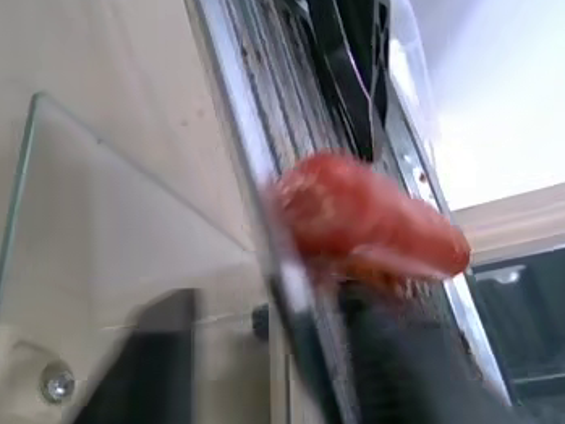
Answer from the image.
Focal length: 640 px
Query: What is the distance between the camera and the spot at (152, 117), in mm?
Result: It's about 306 millimetres away.
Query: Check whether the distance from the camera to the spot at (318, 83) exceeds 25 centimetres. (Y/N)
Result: N
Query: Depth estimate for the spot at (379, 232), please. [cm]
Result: Roughly 9.2 centimetres from the viewpoint.
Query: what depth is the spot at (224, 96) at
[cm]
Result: About 8.7 centimetres from the camera.
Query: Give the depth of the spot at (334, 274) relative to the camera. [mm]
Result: Roughly 90 millimetres.
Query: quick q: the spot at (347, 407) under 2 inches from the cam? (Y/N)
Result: N
